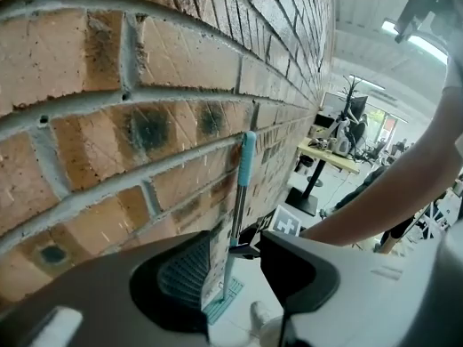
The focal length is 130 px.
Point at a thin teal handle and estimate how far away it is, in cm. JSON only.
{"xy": [250, 138], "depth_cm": 21.5}
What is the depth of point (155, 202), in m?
0.12
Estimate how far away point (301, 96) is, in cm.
51.9
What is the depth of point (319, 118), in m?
2.44
